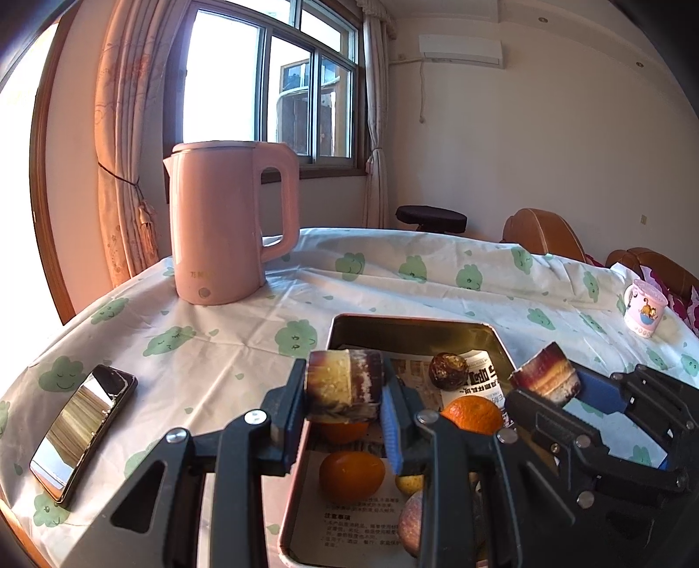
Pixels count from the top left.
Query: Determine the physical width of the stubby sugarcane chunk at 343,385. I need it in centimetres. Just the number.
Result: 2.9
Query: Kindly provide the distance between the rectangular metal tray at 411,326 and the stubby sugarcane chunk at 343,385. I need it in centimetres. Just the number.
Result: 15.2
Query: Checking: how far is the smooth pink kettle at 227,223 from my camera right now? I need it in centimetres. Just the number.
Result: 30.4
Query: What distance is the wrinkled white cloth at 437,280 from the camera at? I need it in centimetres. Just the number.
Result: 39.2
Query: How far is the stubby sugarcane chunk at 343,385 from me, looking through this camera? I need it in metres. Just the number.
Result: 0.096
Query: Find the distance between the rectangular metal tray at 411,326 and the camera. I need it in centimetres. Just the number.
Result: 23.4
